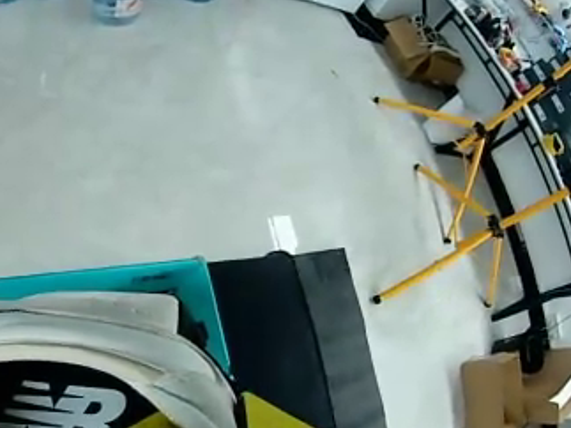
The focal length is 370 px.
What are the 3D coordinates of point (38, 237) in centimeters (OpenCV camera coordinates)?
(-82.9, 6.2, 105.2)

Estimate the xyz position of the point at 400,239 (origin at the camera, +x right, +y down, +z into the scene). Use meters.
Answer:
(0.587, 0.118, 1.827)

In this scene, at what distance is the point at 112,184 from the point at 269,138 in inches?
29.25

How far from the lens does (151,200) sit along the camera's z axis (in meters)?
1.302

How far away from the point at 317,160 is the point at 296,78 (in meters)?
0.537

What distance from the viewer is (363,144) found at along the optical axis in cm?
198.7

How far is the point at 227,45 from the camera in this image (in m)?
1.858

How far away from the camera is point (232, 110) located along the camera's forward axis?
166.1cm

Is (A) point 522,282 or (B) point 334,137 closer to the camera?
(B) point 334,137

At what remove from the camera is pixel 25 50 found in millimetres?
1307

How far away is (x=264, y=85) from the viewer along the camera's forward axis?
6.009 feet

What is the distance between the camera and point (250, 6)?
2.132 meters

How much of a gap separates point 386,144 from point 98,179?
1.559 metres

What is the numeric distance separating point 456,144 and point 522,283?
1194 millimetres

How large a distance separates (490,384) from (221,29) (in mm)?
2346

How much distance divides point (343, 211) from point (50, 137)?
1.304 m

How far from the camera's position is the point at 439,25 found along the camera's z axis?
2.732m

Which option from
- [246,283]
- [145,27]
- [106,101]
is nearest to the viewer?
[246,283]

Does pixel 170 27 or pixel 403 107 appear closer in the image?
pixel 170 27

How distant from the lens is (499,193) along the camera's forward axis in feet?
8.220

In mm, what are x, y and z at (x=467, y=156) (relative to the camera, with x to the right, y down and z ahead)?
(1357, -449, 2504)

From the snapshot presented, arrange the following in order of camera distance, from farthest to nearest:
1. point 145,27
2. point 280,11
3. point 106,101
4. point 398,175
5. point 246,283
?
point 280,11
point 398,175
point 145,27
point 106,101
point 246,283

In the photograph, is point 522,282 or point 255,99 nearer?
point 255,99
